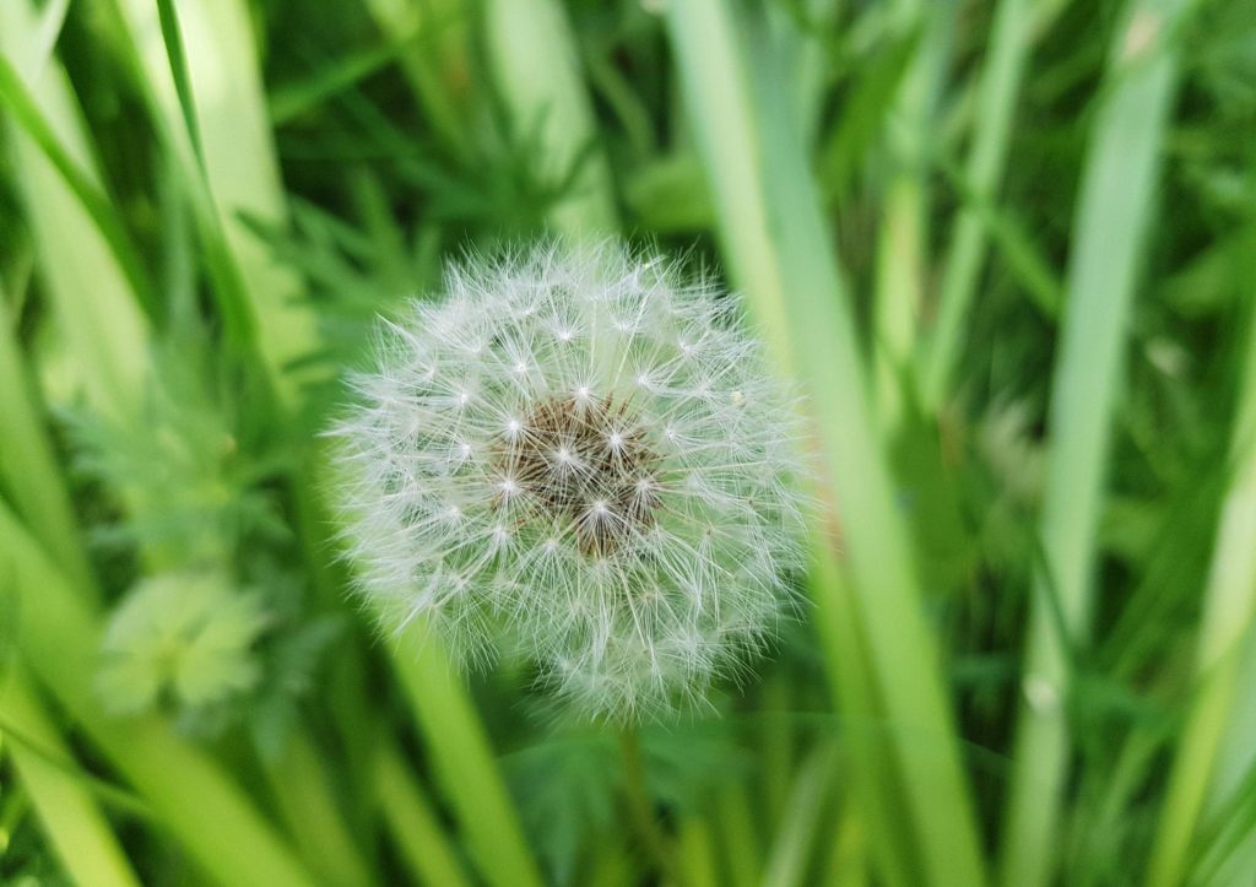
Which would the camera see as farther away: the brown seed head center seen at (x=586, y=469) or the spot at pixel (x=1202, y=721)? The spot at pixel (x=1202, y=721)
Determine whether the spot at pixel (x=275, y=356) or the spot at pixel (x=541, y=584) is closer to the camera. The spot at pixel (x=541, y=584)
Depth of the spot at pixel (x=537, y=318) from the viewer? Use centimeters. 16.1 centimeters
